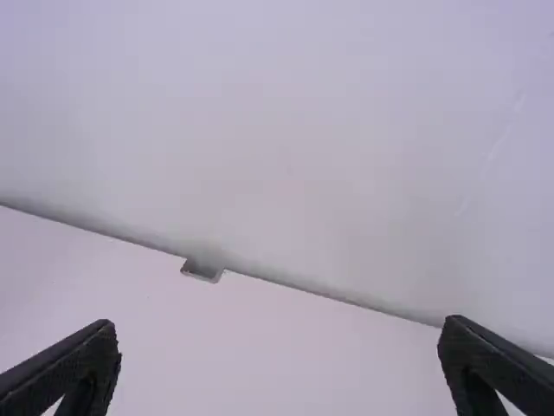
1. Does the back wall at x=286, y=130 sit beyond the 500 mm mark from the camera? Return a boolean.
False
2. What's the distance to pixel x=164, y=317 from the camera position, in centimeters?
47.8
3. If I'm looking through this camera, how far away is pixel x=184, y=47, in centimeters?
36.9
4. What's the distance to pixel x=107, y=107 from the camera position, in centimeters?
44.9
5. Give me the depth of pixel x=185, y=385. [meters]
0.412
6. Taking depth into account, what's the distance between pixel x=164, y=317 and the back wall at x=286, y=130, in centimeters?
30.8
